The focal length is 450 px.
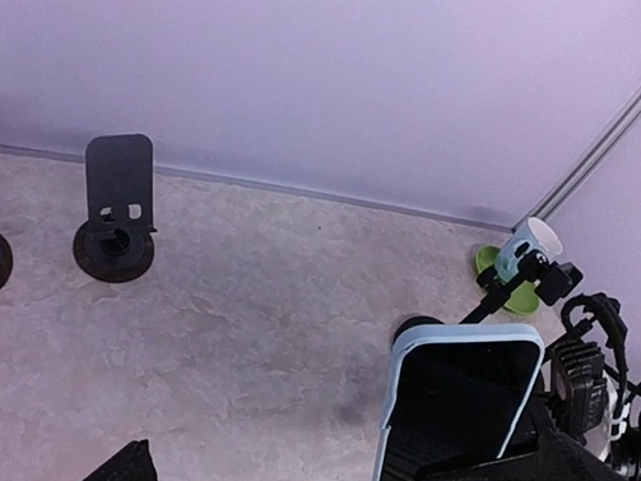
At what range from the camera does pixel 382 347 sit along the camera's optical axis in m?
0.545

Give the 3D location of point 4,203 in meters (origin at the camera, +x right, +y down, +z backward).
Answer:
(-0.368, -0.044, -0.435)

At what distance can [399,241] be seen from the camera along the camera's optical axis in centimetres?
70.7

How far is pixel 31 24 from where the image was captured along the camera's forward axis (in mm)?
402

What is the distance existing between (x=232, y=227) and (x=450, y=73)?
14.70 inches

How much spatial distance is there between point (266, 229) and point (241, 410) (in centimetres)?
25.6

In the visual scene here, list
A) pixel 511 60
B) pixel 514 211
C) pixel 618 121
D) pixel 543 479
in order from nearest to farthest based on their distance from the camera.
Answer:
pixel 543 479 < pixel 511 60 < pixel 618 121 < pixel 514 211

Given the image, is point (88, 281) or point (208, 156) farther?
point (208, 156)

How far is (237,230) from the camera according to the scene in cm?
57.2

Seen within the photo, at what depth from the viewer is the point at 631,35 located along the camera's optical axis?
58.6 cm

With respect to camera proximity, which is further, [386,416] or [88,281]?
[88,281]

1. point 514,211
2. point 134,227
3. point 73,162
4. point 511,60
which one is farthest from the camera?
point 514,211

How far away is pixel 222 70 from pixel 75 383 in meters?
0.391

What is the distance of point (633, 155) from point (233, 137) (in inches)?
29.18

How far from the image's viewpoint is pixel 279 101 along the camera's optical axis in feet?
1.900

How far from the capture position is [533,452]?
0.754 feet

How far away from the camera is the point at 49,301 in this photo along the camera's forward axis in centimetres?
39.3

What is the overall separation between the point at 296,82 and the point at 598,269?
0.678 m

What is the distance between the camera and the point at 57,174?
0.497 m

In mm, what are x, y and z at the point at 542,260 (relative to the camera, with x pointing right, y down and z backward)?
(231, 21, -432)

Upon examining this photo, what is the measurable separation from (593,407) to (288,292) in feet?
1.275

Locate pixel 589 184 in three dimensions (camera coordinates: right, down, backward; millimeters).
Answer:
(556, -118, -815)

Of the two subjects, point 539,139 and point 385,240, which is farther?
point 539,139
